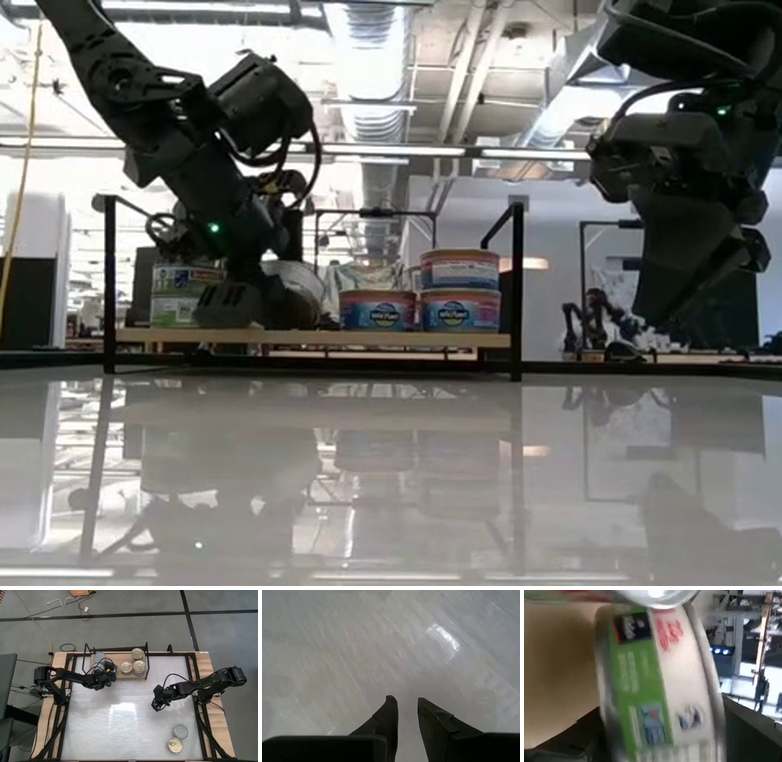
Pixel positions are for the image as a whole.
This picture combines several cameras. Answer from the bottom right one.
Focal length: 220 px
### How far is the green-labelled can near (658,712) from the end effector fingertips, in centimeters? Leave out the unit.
4.5

